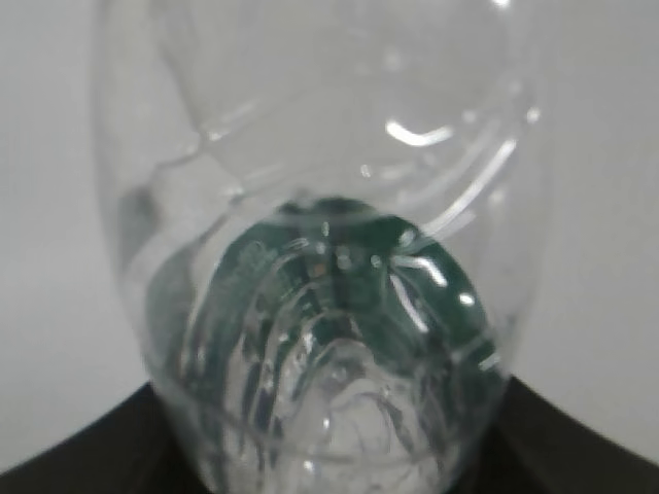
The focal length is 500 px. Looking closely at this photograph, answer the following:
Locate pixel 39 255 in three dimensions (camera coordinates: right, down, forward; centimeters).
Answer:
(-16.3, 1.6, 28.3)

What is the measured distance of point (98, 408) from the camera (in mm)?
287

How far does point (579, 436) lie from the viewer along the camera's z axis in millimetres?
72

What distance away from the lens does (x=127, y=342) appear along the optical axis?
1.045 ft

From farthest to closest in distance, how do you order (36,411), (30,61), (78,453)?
1. (30,61)
2. (36,411)
3. (78,453)

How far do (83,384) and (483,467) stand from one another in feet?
0.872

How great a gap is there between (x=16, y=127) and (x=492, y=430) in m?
0.313

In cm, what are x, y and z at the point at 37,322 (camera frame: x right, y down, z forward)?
(-15.7, 5.1, 27.1)

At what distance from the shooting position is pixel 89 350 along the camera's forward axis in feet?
0.961

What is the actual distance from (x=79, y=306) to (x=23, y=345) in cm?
4.1

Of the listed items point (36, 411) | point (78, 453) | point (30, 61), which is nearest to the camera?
point (78, 453)

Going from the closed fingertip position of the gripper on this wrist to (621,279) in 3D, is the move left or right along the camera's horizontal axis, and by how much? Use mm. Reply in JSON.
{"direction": "right", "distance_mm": 207}

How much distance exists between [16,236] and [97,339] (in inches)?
2.89

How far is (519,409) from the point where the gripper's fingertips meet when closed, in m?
0.052

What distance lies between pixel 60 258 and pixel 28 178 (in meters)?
0.049

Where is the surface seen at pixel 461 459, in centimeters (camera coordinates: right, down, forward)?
(2.3, 4.2, 9.1)

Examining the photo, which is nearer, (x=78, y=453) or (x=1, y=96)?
(x=78, y=453)

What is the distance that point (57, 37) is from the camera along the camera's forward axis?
1.119ft

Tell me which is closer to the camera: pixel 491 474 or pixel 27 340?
pixel 491 474

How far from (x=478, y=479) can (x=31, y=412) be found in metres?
0.249

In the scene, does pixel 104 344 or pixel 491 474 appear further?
pixel 104 344

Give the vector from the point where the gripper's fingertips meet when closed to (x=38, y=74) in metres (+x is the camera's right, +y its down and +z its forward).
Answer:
(-0.182, -0.121, 0.198)

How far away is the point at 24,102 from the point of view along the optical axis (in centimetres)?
30.4

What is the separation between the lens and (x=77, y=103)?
34.0cm

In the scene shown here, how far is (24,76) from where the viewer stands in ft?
1.014

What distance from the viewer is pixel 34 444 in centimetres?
24.9

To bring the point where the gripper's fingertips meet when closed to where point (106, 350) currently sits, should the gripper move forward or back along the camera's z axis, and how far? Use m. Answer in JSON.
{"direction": "forward", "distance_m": 0.182}
